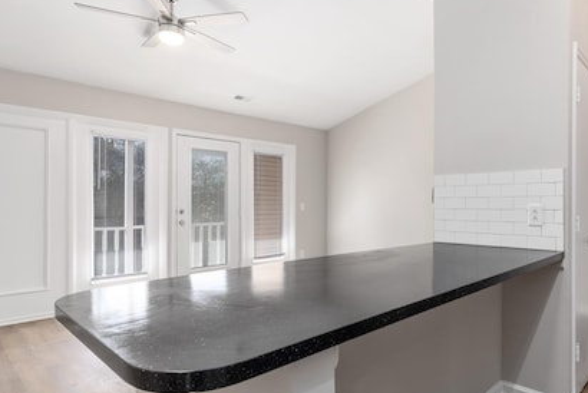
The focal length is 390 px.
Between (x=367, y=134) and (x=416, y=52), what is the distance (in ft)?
5.15

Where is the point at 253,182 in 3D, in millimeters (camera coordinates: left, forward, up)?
(546, 5776, 191)

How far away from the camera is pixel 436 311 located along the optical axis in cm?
164

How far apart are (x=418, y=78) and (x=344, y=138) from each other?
151cm

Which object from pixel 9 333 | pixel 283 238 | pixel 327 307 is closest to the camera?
pixel 327 307

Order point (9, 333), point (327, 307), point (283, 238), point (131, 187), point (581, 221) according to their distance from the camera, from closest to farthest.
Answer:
point (327, 307)
point (581, 221)
point (9, 333)
point (131, 187)
point (283, 238)

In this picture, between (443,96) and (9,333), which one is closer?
(443,96)

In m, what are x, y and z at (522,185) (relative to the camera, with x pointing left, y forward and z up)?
(-1.26, 2.02, 0.06)

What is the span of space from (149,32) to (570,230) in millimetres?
3588

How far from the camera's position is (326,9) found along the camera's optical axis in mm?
3538

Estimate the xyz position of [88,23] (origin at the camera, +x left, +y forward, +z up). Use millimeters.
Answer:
(1676, 3553, 1434)

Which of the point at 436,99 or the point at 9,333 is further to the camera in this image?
the point at 9,333

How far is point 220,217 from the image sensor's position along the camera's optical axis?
18.0ft

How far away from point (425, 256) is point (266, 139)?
4.31 metres

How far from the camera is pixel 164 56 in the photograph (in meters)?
4.12

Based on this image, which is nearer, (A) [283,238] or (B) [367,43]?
(B) [367,43]

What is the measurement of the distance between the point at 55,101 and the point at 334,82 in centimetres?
304

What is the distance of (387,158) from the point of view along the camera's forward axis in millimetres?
5683

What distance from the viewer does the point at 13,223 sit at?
13.5 feet

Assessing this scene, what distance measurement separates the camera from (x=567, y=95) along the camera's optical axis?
74.1 inches

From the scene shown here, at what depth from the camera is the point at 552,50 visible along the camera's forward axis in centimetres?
194

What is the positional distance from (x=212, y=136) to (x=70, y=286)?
2.33 metres

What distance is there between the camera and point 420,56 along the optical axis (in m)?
4.77
